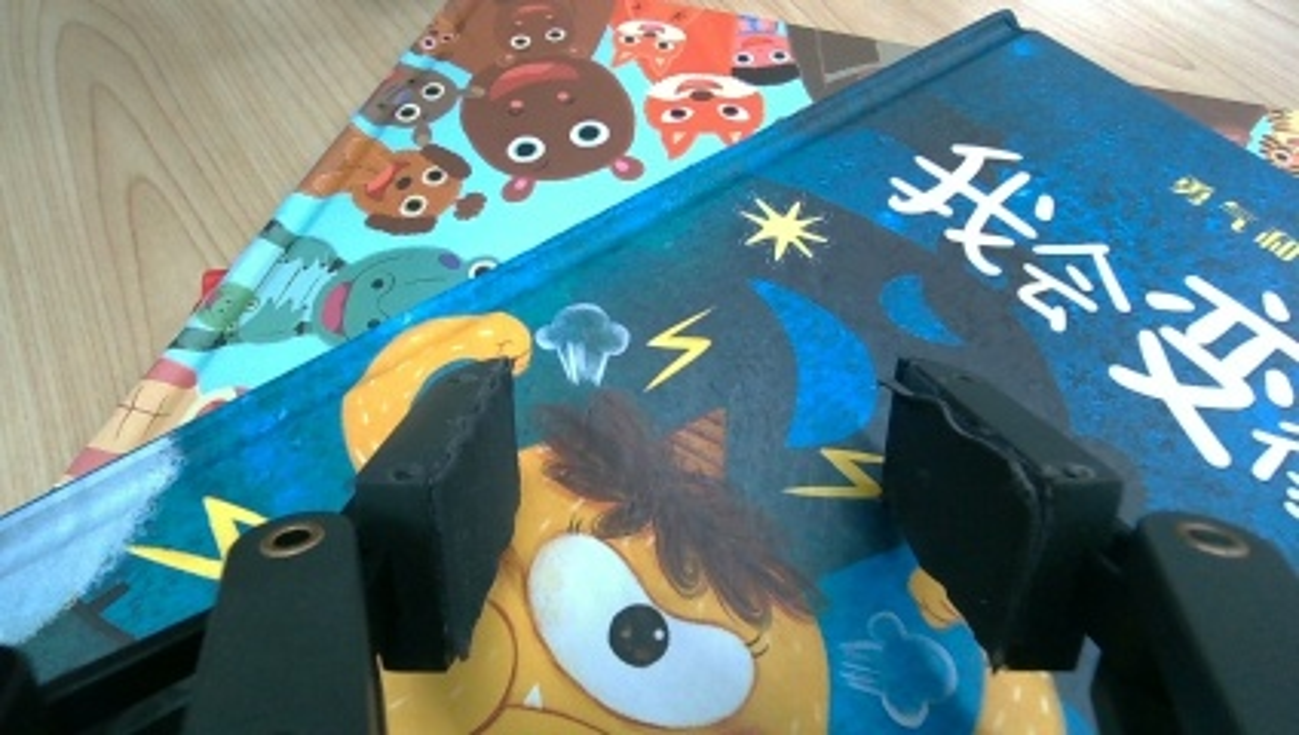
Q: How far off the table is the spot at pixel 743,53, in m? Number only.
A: 0.021
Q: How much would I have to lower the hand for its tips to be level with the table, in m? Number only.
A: 0.031
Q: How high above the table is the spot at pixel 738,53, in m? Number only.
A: 0.021
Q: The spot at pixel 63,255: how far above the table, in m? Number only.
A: 0.000
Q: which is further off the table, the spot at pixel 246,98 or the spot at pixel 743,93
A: spot at pixel 743,93
